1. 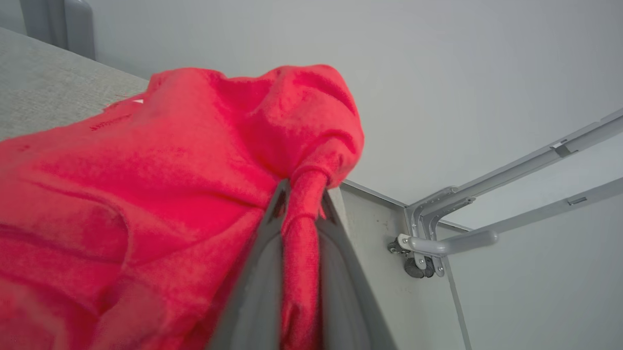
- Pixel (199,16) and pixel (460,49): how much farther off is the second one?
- 6.4 centimeters.
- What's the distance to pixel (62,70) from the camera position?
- Roughly 19.5 centimeters from the viewpoint.
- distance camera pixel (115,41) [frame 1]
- Roughly 44.6 centimeters.
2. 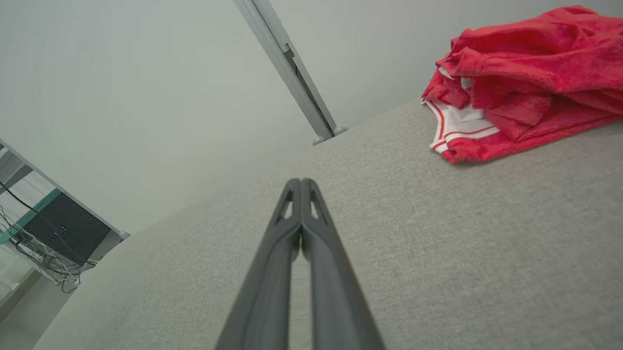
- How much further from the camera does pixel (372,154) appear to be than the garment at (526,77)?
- The gap is 14.0 centimeters.
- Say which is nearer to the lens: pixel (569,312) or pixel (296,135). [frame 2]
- That's pixel (569,312).
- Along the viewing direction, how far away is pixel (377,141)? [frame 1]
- Pixel (377,141) sits about 69.7 centimeters away.
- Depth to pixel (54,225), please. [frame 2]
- 152.8 centimeters, roughly.
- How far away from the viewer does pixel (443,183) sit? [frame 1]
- 88.6 centimeters, roughly.
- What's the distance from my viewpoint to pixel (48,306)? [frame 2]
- 178.8 centimeters from the camera.
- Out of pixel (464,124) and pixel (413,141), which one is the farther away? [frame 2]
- Probably pixel (413,141).
